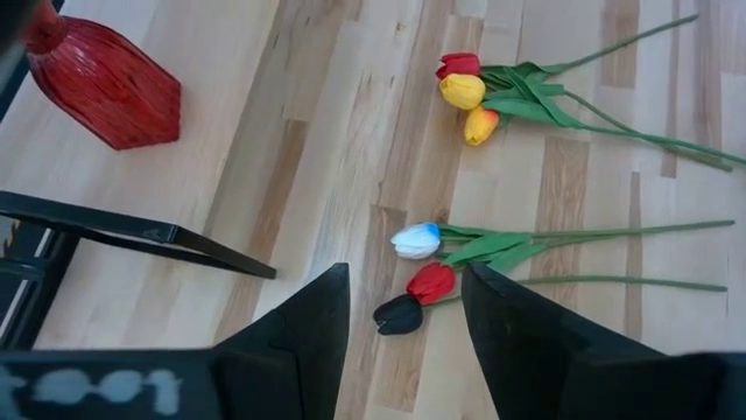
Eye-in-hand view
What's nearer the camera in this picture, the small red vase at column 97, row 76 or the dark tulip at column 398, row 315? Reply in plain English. The small red vase at column 97, row 76 and the dark tulip at column 398, row 315 differ in depth, and the closer of them is the small red vase.
